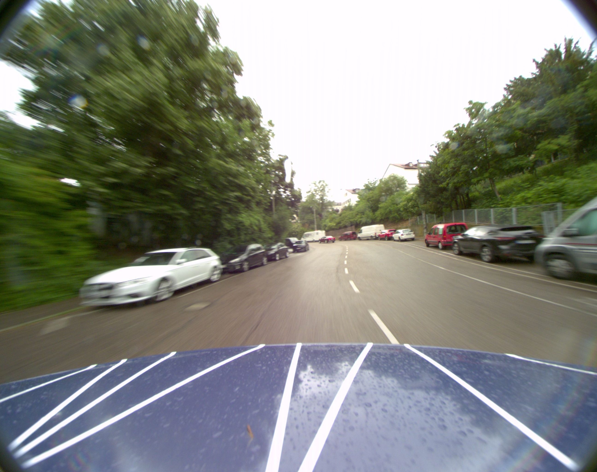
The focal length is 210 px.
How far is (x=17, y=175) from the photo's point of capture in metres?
6.29

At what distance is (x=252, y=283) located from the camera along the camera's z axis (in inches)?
323

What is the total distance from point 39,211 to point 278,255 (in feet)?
39.8

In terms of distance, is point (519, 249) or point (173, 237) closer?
point (519, 249)

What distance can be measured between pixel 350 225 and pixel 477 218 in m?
35.9

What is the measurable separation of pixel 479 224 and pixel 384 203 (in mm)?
25974

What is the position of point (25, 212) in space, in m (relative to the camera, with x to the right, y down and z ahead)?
(-8.35, -0.80, 6.38)

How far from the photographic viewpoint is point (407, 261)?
1137cm

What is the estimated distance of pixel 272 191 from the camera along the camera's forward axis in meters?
27.7

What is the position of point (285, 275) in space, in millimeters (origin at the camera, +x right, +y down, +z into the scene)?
(-667, 1705, 9571)

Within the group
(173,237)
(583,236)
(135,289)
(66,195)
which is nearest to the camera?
(135,289)

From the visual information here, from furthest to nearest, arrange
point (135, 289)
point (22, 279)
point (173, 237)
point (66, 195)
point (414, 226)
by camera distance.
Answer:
point (414, 226) → point (173, 237) → point (66, 195) → point (22, 279) → point (135, 289)

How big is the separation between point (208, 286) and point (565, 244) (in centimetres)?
1135

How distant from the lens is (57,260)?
709 cm

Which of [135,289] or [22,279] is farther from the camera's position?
[22,279]

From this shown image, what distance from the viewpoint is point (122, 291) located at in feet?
16.4

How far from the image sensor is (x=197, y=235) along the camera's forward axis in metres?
18.0

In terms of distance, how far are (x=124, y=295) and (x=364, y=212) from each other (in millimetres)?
49504

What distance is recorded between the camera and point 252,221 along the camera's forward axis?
20.6m

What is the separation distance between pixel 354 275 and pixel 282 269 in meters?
4.51

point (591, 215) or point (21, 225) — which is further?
point (21, 225)

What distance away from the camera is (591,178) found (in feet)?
39.9

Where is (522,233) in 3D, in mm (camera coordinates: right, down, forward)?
(8886, -194, 8376)
